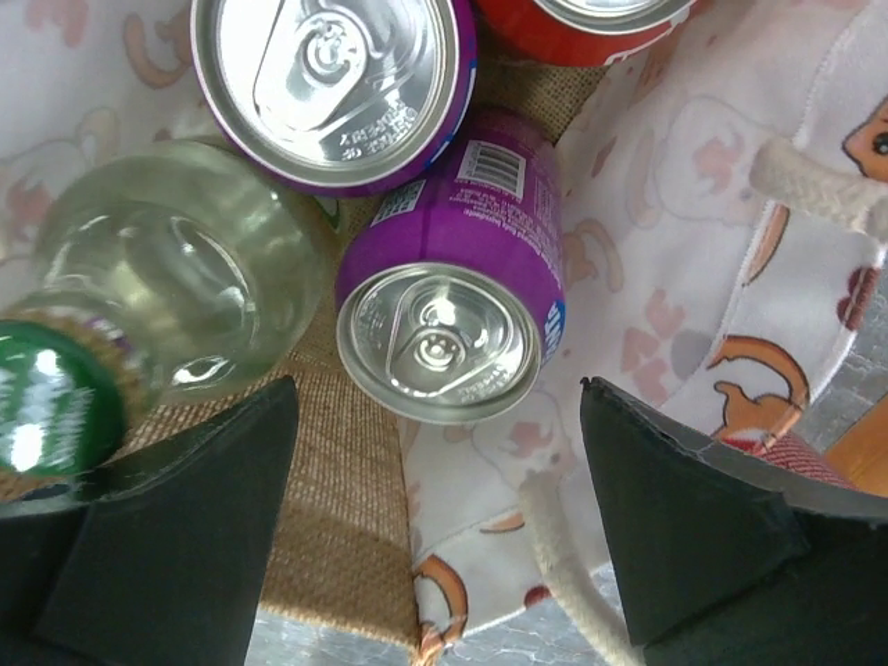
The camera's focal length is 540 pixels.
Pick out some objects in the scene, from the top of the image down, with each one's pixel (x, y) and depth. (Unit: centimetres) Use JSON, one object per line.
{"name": "red soda can", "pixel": [554, 32], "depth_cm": 12.2}
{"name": "purple soda can", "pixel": [332, 97], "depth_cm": 11.8}
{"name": "white printed fabric bag", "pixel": [726, 192], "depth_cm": 14.2}
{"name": "purple soda can", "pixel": [451, 301], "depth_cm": 13.3}
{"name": "brown burlap bag", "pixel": [340, 559], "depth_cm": 14.8}

